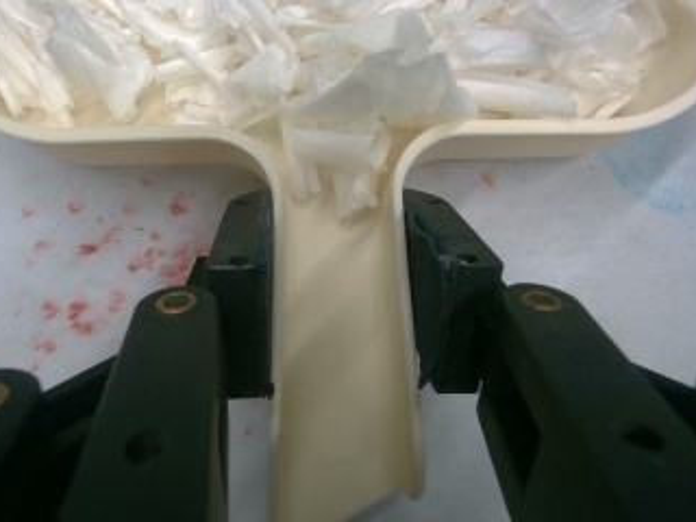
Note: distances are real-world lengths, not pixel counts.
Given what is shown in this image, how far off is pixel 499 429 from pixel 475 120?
0.201ft

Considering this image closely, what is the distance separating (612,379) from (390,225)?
0.051 meters

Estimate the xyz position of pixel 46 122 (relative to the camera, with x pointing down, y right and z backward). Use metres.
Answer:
(-0.031, -0.068, -0.101)

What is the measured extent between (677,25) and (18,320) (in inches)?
6.75

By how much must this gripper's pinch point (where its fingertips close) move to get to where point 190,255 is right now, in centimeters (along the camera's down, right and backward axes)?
(0.3, -3.5, -0.7)

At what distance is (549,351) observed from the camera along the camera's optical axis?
68 millimetres

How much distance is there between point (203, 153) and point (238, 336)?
0.044 meters

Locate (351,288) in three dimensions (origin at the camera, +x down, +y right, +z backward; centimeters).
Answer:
(0.6, 0.0, -10.1)

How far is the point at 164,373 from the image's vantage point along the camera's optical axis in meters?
0.060

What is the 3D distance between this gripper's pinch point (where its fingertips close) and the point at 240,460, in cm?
5.5

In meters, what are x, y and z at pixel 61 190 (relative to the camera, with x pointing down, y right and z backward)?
(-0.018, -0.074, -0.116)

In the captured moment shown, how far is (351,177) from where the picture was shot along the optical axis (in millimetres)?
103

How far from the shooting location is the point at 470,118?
0.332 ft

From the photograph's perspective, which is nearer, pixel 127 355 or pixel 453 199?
pixel 127 355

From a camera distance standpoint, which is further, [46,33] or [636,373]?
[46,33]

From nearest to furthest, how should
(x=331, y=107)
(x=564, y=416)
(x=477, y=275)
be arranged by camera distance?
(x=564, y=416)
(x=477, y=275)
(x=331, y=107)

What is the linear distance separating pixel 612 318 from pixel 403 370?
57 mm

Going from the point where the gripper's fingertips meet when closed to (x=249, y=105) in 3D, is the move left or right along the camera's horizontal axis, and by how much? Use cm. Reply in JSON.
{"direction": "left", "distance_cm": 1.8}

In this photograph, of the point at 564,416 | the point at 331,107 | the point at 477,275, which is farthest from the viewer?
the point at 331,107

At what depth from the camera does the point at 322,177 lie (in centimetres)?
10.5

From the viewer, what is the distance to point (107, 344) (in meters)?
0.110

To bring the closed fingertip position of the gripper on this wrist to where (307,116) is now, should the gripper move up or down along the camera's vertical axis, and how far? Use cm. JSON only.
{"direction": "up", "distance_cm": 2.7}

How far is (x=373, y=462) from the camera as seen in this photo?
0.094 metres

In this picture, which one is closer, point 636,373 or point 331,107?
point 636,373

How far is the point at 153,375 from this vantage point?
6.0 centimetres

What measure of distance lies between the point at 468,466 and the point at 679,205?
0.271ft

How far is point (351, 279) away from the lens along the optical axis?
4.00 inches
